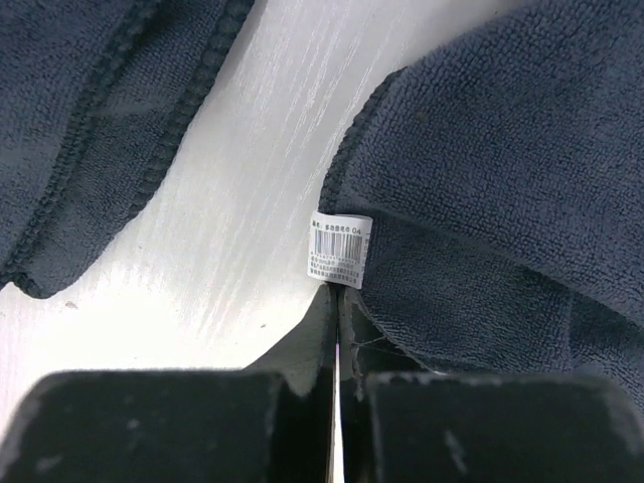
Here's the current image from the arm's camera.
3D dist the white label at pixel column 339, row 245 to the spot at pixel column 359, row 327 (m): 0.039
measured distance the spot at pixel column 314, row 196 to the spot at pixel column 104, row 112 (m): 0.062
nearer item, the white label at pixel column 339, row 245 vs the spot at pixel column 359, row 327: spot at pixel column 359, row 327
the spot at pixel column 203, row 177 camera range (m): 0.134
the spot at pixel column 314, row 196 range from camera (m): 0.135
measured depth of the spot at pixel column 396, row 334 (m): 0.145
